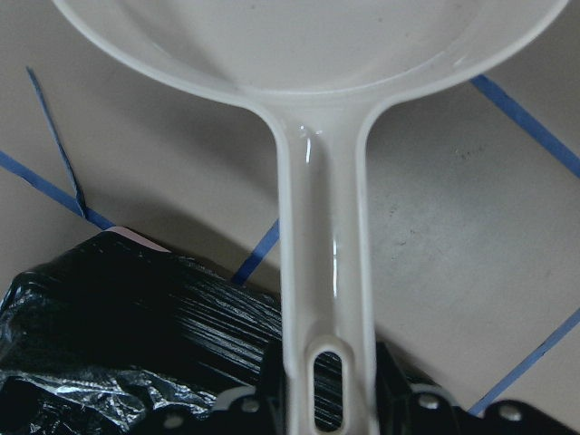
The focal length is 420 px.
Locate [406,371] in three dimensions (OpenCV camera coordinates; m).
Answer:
(0.094, 0.125, 0.346)

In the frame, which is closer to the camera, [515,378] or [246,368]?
[246,368]

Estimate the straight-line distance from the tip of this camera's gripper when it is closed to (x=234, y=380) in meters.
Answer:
0.080

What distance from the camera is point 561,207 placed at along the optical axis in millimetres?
306

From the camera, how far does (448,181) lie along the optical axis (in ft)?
0.983

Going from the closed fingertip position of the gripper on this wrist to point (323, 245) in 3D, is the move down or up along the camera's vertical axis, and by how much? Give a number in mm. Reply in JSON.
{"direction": "up", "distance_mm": 48}

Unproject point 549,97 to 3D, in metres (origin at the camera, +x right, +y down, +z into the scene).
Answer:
(0.173, -0.082, 0.282)

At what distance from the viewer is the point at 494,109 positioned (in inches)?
11.19

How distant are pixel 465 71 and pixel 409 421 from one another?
12.5cm

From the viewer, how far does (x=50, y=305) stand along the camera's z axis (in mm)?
203

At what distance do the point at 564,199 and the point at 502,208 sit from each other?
0.147ft

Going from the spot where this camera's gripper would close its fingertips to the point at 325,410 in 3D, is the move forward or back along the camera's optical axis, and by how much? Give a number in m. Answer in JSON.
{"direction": "back", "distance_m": 0.051}

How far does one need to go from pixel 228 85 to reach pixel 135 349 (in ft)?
0.423

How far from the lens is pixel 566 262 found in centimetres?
32.0

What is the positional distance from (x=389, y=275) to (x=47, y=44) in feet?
0.934

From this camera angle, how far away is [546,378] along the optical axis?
1.154 ft

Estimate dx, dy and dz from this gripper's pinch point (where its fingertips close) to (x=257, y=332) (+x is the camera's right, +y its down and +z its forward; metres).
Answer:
(-0.035, 0.015, 0.108)

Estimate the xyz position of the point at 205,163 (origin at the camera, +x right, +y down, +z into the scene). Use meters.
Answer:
(-0.061, -0.039, 0.294)

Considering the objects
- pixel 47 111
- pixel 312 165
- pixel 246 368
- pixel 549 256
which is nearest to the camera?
pixel 312 165

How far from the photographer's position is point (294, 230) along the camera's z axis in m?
0.153

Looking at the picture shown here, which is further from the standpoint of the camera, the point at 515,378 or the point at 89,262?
the point at 515,378

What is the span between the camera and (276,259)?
0.317 metres

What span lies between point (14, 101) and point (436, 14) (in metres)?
0.268

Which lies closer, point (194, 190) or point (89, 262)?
point (89, 262)

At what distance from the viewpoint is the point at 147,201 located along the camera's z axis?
30.3 cm

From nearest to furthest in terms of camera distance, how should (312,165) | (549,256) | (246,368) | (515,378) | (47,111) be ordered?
(312,165), (246,368), (47,111), (549,256), (515,378)

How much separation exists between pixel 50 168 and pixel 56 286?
0.118 meters
